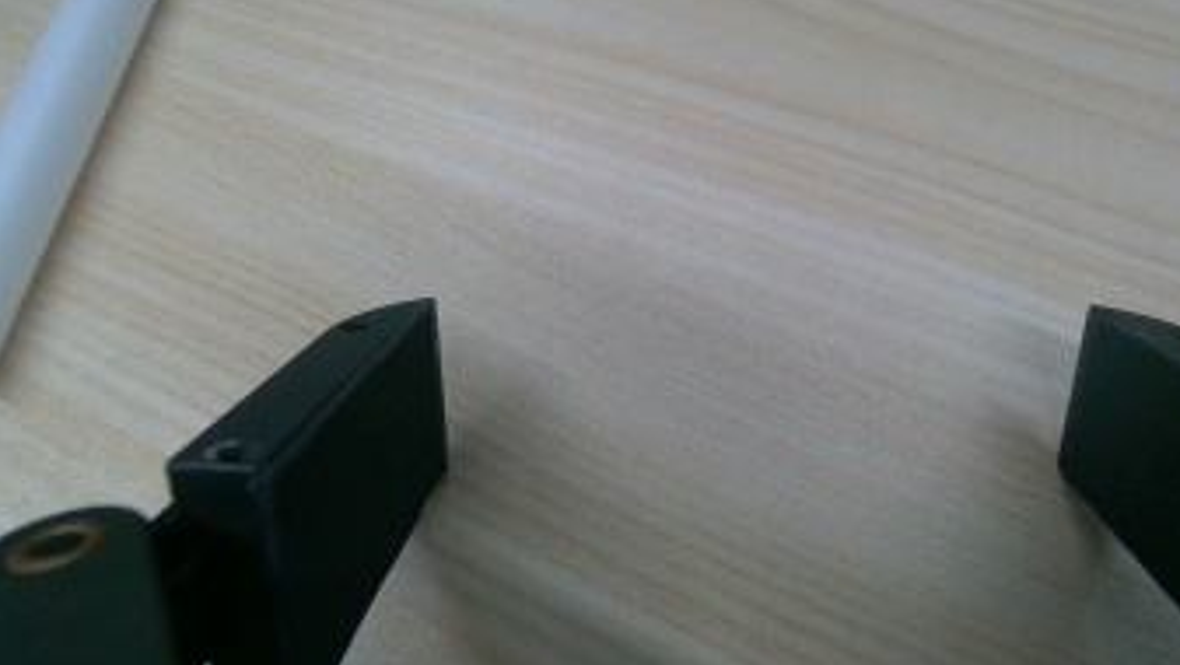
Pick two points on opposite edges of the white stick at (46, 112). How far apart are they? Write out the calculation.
Real size ≈ 1.3 cm
Endpoints: (16, 99), (93, 133)
Size in the image = √((93 − 16)² + (133 − 99)²) = 84 px
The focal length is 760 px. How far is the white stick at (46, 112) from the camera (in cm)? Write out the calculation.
Depth = focal length × real size ÷ size in the image = 760 × 1.3 ÷ 84 = 11.8 cm
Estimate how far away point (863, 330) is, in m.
0.11
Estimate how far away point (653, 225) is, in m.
0.12
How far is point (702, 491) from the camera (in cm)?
10.1
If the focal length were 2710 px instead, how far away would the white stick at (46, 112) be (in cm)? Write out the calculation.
Depth = focal length × real size ÷ size in the image = 2710 × 1.3 ÷ 84 = 41.9 cm
